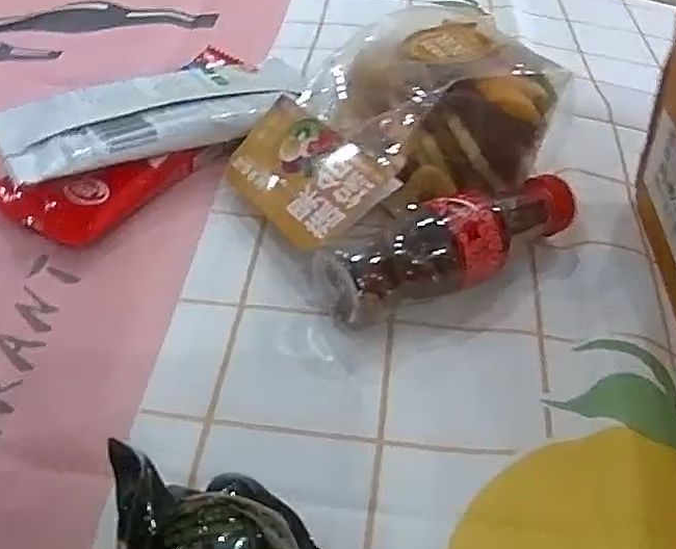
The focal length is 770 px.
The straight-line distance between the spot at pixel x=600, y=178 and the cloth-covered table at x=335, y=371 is 15.6 cm.
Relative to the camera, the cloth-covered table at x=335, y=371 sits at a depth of 23.3 cm.
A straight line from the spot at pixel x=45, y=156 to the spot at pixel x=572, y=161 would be 21.2 cm long.
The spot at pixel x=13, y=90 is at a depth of 36.5 cm.
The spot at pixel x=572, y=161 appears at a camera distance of 32.3 cm.
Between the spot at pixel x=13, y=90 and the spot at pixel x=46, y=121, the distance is 10.0 cm.
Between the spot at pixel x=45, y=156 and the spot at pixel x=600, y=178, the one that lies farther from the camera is the spot at pixel x=600, y=178.
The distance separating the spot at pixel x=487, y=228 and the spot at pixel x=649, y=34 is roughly 28.5 cm.
